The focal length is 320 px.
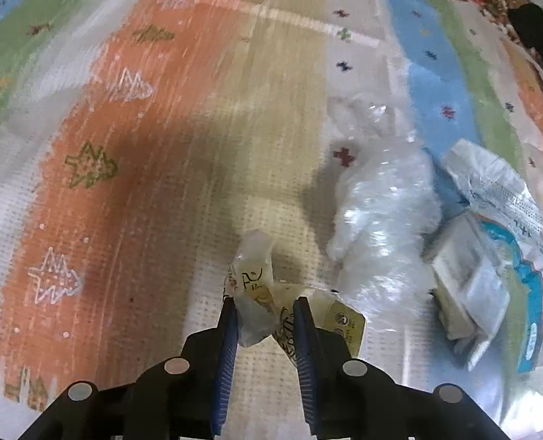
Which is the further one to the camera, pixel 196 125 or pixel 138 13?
pixel 138 13

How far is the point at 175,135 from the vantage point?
22.1 cm

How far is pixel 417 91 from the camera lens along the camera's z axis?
31.9 centimetres

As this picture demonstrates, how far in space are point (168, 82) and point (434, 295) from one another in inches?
10.84

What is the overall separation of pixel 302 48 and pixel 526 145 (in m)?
0.390

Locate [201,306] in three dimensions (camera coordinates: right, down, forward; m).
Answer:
(-0.043, 0.053, 0.184)

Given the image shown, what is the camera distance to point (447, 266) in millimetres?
206

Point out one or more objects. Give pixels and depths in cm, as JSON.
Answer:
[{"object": "crumpled yellowish wrapper", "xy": [254, 283], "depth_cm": 11.9}, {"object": "bag", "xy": [497, 263], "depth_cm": 23.3}, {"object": "striped tablecloth", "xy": [137, 180], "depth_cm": 20.2}]

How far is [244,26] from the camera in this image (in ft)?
0.935

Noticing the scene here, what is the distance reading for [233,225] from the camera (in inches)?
8.20

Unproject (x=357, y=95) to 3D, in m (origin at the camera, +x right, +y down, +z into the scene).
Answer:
(0.085, -0.123, 0.287)

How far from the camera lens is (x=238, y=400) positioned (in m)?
0.169

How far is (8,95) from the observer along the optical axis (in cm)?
19.3

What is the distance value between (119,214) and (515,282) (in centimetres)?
38.5

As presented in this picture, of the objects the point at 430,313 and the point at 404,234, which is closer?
the point at 404,234

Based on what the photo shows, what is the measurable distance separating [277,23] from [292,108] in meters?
0.128

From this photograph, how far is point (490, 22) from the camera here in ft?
1.856

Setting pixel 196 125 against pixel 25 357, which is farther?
pixel 196 125
